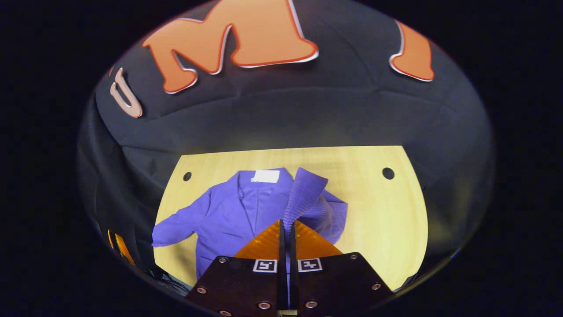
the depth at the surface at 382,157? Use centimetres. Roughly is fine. That's 48 centimetres.
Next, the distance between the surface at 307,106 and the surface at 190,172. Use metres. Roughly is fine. About 0.60 metres.
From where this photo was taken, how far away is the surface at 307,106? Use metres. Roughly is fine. 0.31 metres from the camera.
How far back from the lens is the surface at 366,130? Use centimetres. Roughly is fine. Somewhere near 39 centimetres.
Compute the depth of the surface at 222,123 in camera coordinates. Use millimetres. The surface at 222,123 sits about 386 millimetres away.
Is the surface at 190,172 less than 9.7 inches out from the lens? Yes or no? no
